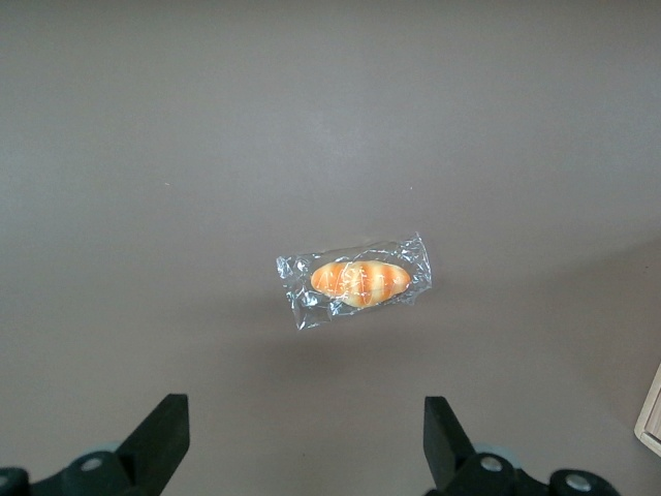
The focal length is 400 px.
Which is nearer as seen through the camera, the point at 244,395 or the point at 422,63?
the point at 422,63

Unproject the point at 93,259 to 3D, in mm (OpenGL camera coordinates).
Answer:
(-334, -9, -554)

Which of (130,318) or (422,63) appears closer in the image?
(422,63)

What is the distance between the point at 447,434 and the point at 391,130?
473mm

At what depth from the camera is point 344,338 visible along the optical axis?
0.569 m

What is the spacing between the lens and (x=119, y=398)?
580 millimetres

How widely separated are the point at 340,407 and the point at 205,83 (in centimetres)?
48.6

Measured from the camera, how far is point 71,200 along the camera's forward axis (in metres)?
0.544

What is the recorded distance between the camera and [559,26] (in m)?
0.520

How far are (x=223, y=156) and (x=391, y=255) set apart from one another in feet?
0.869

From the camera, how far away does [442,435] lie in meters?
0.119

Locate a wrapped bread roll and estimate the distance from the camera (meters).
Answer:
(357, 281), 0.536 meters

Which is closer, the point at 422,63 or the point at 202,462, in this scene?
the point at 422,63

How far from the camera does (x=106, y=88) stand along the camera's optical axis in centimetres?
52.5

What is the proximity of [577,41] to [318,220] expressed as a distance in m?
0.413

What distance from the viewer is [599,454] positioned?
1.956 feet

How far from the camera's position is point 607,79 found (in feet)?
1.731

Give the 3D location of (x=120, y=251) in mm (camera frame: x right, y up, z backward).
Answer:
(-296, 3, -553)
